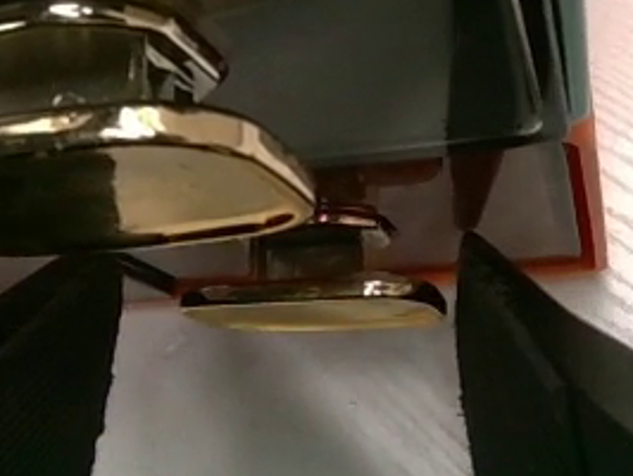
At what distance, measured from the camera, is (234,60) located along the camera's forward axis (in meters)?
0.080

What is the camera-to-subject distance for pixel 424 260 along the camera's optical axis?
0.515 ft

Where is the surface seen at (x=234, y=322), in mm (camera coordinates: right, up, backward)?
(-13, -13, -153)

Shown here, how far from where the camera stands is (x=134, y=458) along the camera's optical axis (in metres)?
0.190

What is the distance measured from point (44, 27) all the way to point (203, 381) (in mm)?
127

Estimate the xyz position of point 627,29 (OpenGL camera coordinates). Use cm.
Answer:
(6.2, 4.1, -18.1)

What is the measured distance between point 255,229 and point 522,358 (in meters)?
0.032

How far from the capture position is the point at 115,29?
69 millimetres

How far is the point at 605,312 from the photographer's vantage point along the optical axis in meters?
0.169

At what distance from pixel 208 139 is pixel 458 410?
0.392ft

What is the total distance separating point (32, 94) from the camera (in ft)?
0.228

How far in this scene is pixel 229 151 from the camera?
0.065 meters

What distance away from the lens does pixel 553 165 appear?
0.109 meters

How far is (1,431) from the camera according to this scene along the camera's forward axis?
9.6 cm

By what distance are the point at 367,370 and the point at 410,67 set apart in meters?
0.105

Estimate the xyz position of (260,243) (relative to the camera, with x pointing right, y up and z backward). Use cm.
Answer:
(-0.8, -0.1, -14.1)

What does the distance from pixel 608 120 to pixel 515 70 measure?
102 mm
